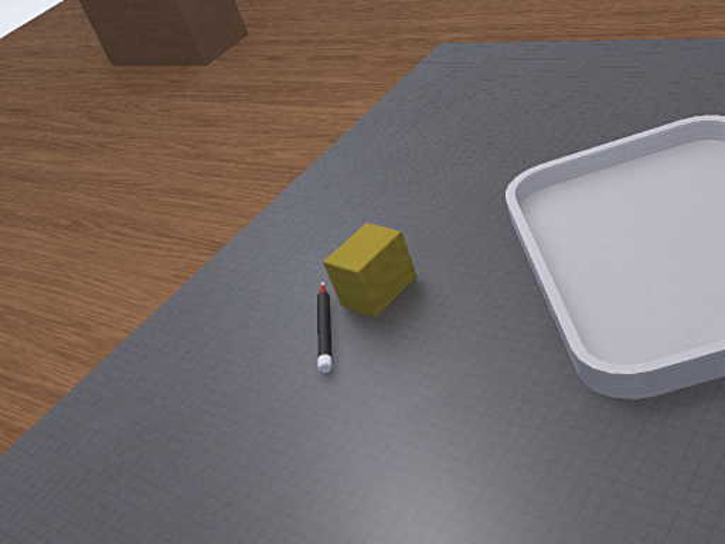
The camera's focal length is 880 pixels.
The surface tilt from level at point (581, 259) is 0 degrees.
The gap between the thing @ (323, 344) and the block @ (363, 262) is 8 mm.
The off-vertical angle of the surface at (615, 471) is 90 degrees.
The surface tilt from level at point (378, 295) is 90 degrees.
